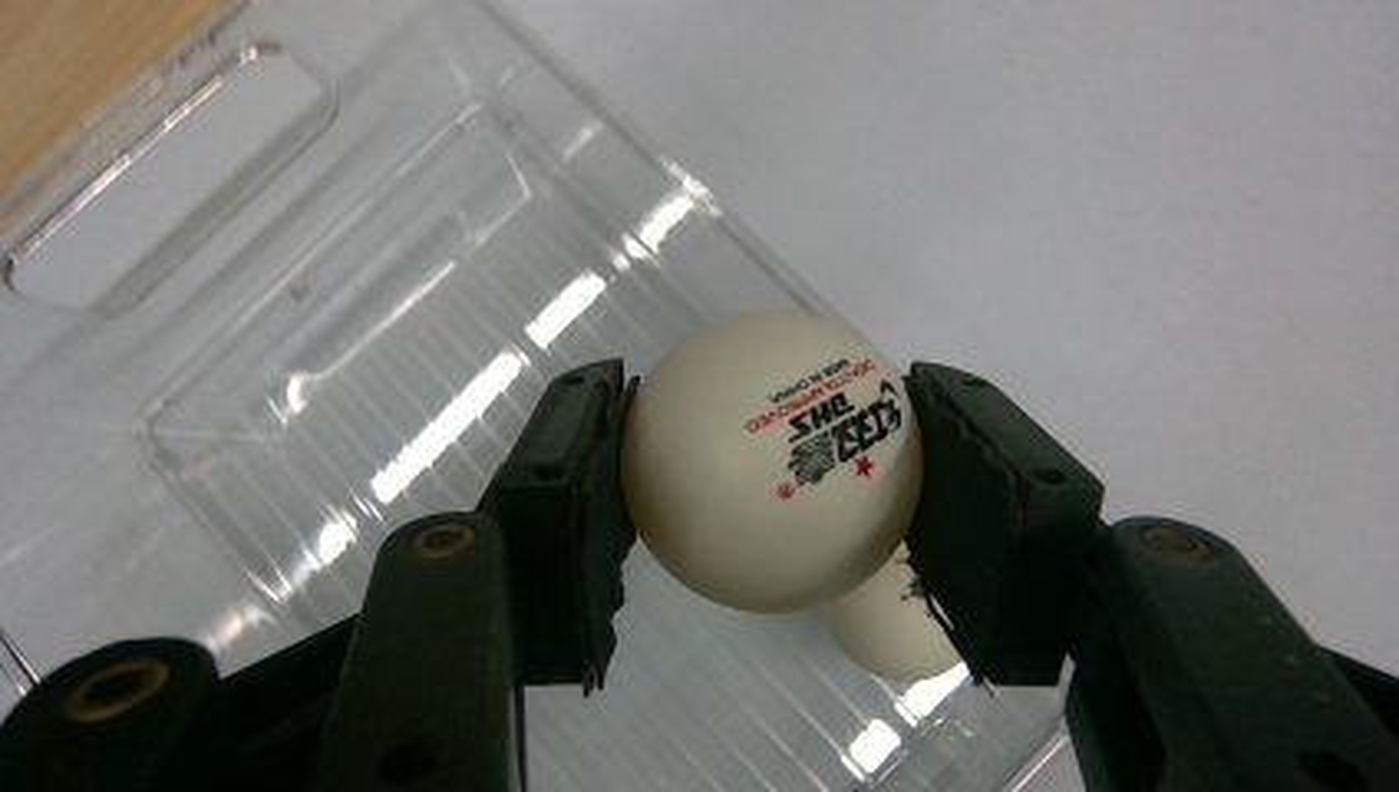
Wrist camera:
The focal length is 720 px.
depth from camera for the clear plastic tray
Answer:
217 mm
